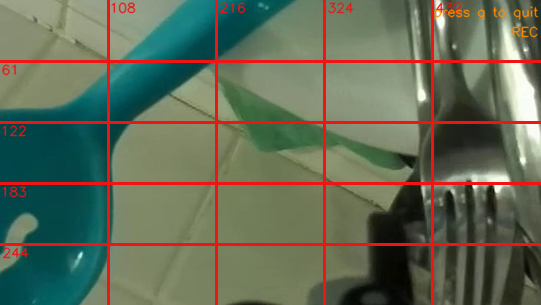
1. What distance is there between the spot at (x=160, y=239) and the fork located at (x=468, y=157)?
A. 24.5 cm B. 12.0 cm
A
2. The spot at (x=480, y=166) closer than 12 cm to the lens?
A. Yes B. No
B
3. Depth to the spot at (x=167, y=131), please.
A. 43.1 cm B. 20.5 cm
A
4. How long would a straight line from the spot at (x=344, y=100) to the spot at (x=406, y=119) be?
1.8 cm.
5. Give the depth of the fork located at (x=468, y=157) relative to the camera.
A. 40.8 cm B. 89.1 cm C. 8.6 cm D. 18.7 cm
D
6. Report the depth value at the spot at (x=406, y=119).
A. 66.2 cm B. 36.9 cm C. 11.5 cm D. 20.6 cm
D
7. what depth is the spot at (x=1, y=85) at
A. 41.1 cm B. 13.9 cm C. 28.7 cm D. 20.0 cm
A
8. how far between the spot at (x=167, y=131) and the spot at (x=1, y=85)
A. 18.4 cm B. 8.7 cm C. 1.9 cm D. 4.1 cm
B
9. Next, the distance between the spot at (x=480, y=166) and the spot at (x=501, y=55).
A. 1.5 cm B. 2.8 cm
B
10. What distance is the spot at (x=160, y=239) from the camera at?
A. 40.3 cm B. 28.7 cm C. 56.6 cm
A
